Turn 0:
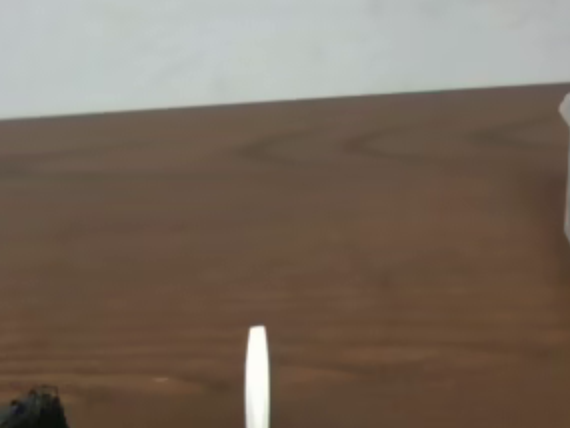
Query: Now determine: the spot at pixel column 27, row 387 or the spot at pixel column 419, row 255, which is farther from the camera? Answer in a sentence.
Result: I'd go with the spot at pixel column 419, row 255.
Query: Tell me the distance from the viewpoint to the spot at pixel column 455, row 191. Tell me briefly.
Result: 18.0 inches or so.
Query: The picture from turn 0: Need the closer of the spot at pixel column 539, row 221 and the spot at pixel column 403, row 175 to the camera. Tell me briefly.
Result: Should be the spot at pixel column 539, row 221.
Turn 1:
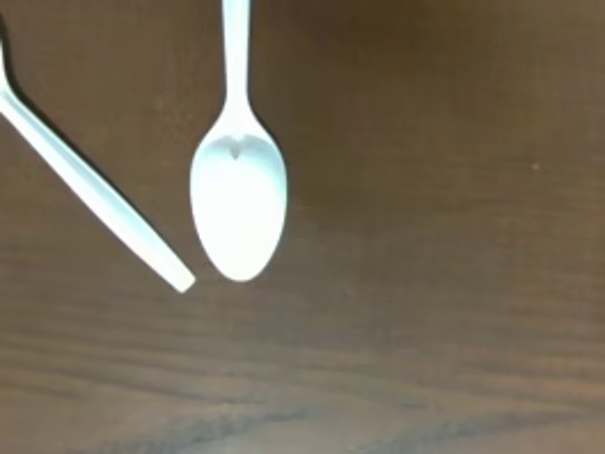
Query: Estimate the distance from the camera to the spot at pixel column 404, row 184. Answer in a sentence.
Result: It's about 11.7 inches away.
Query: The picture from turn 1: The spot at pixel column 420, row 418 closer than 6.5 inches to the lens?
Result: no
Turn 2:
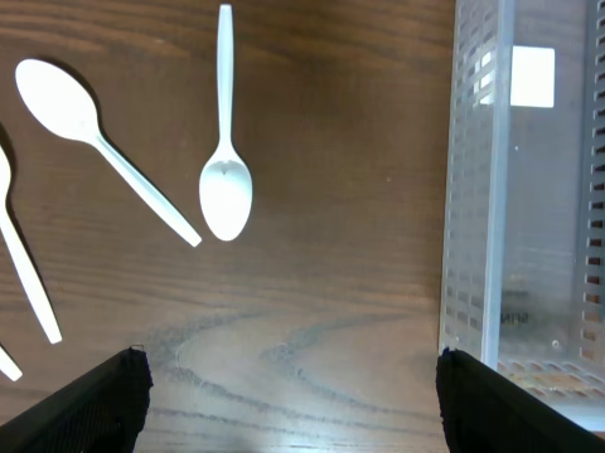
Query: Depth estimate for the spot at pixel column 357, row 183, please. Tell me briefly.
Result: Roughly 11.9 inches.
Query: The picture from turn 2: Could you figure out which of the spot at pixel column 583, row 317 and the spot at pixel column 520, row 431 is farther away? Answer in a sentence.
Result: The spot at pixel column 583, row 317 is further away.
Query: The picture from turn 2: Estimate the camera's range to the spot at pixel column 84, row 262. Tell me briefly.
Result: Estimated at 11.2 inches.
